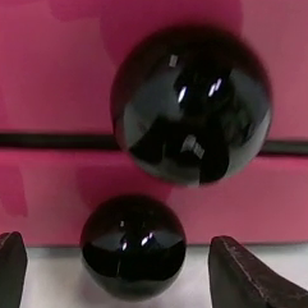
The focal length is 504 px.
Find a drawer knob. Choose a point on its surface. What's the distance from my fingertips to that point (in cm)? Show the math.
Where the fingertips would meet: pixel (114, 246), depth ≈ 14.9 cm
Drawer knob: pixel (133, 247), depth ≈ 13.0 cm
Forward = object depth - fingertip depth = 13.0 - 14.9 = -1.9 cm
Right of the fingertips ≈ 0.6 cm
Down from the fingertips ≈ -0.2 cm
Distance = √(forward² + right² + down²) = √((-1.9)² + 0.6² + (-0.2)²) = 2.0 cm
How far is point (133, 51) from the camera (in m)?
0.093
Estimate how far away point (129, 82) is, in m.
0.089
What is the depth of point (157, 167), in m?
0.091
